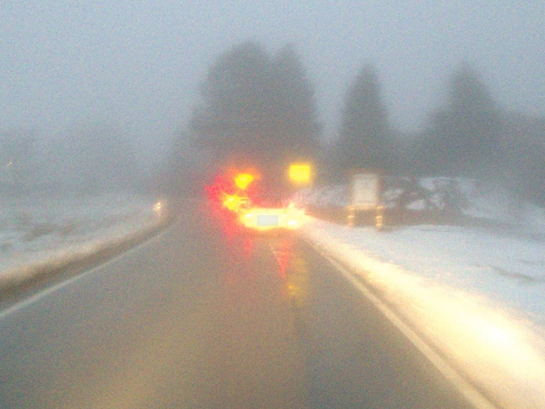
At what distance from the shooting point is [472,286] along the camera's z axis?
11.0 metres

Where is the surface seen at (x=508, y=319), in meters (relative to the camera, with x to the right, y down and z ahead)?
(2.55, 1.18, 7.48)

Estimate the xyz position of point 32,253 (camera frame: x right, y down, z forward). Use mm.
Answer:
(-5648, 1102, 16478)

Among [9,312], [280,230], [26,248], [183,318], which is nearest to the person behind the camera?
[183,318]

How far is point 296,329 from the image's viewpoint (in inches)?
314

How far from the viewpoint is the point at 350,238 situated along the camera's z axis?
21.4 meters

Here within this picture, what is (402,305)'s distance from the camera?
9664 mm

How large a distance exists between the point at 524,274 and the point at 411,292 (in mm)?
4256

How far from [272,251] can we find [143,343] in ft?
55.2

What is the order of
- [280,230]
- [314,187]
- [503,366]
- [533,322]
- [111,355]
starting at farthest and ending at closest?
1. [314,187]
2. [280,230]
3. [533,322]
4. [111,355]
5. [503,366]

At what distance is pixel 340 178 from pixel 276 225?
36.5ft

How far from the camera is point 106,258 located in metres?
16.8

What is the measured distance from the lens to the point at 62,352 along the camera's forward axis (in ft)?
22.3

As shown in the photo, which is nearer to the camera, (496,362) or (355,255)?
(496,362)

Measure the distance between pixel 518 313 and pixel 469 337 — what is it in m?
0.89

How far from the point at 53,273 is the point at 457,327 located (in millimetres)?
8378

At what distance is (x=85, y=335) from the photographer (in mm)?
7597

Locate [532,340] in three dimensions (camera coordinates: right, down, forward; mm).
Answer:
(2400, 1193, 6389)

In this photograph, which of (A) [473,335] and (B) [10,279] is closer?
(A) [473,335]

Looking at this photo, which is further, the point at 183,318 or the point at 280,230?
the point at 280,230

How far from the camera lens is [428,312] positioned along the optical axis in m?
9.18

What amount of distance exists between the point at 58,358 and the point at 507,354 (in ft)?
13.8

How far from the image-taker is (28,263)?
13.6 meters
